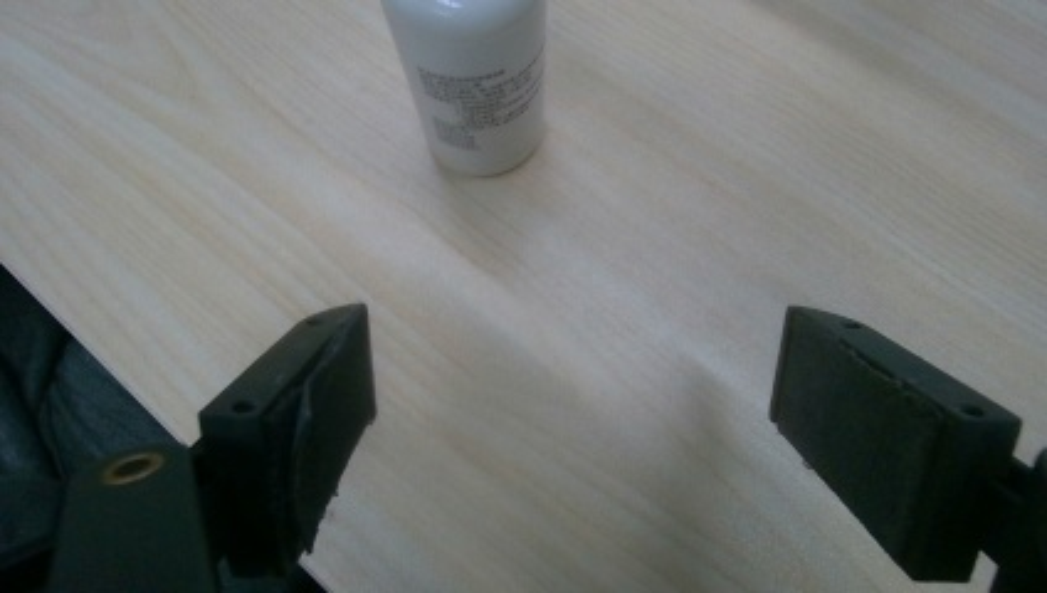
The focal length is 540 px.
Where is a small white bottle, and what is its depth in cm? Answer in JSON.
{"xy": [477, 80], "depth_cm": 9.9}
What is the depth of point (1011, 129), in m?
0.134
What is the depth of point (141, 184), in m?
0.135
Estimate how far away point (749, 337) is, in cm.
12.0
